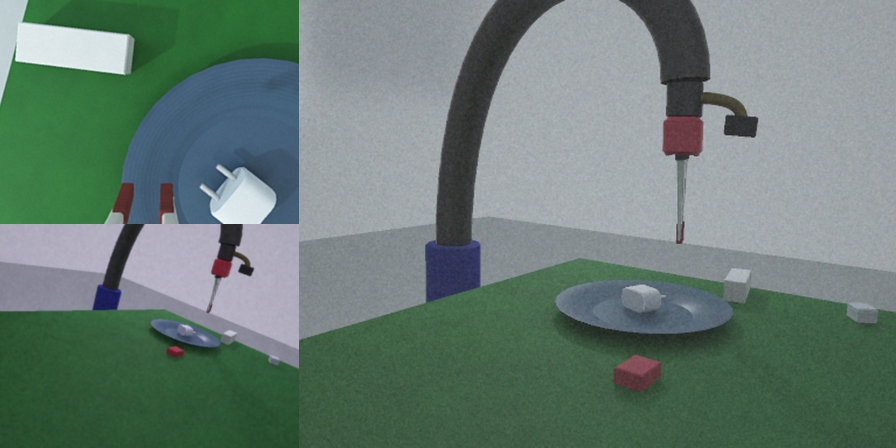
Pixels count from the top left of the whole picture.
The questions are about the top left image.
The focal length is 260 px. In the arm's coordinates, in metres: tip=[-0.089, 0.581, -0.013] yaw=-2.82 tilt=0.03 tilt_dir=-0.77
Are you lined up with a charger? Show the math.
Charger: at (241, 200)
Where the gripper would land: (154, 150)
Offset right in the picture ≈ 0.060 m
Offset up in the picture ≈ -0.028 m
Picture right, in the arm's axes = (cos(yaw), sin(yaw)) = (cos(-2.82), sin(-2.82)) = (-0.949, -0.316)
Picture up, in the arm's axes = (-sin(yaw), cos(yaw)) = (0.316, -0.949)
Move = offset right * picture right + offset up * picture up = 0.060 * (-0.949, -0.316) + (-0.028) * (0.316, -0.949) = (-0.066, 0.008) m
New position = tip + move = (-0.089, 0.581) + (-0.066, 0.008) = (-0.155, 0.589) m
Distance to move = sqrt((-0.066)^2 + 0.008^2) = 0.066 m
Lined up (within 0.02 m)? 0.066 >= 0.02, so no
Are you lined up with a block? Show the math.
Block: at (74, 48)
Where the gripper would land: (154, 150)
Offset right in the picture ≈ -0.053 m
Offset up in the picture ≈ 0.076 m
Picture right, in the arm's axes = (cos(yaw), sin(yaw)) = (cos(-2.82), sin(-2.82)) = (-0.949, -0.316)
Picture up, in the arm's axes = (-sin(yaw), cos(yaw)) = (0.316, -0.949)
Move = offset right * picture right + offset up * picture up = -0.053 * (-0.949, -0.316) + 0.076 * (0.316, -0.949) = (0.074, -0.055) m
New position = tip + move = (-0.089, 0.581) + (0.074, -0.055) = (-0.015, 0.526) m
Distance to move = sqrt(0.074^2 + (-0.055)^2) = 0.092 m
Lined up (within 0.02 m)? 0.092 >= 0.02, so no
